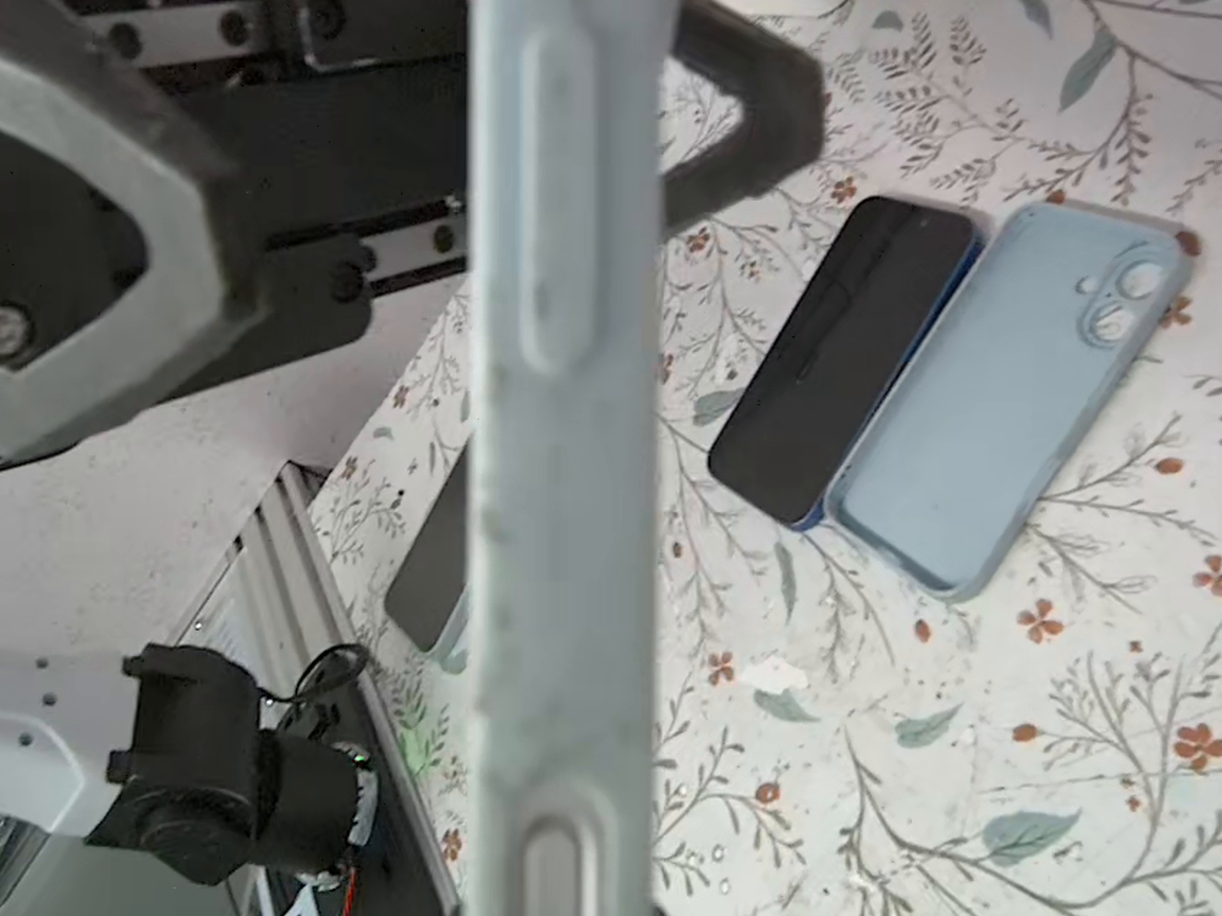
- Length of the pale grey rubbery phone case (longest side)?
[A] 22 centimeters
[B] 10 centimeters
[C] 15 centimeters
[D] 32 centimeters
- C
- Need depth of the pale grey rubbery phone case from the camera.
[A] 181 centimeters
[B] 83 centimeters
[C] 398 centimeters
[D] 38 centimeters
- D
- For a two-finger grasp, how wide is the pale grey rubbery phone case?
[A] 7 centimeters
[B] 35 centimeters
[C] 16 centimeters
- A
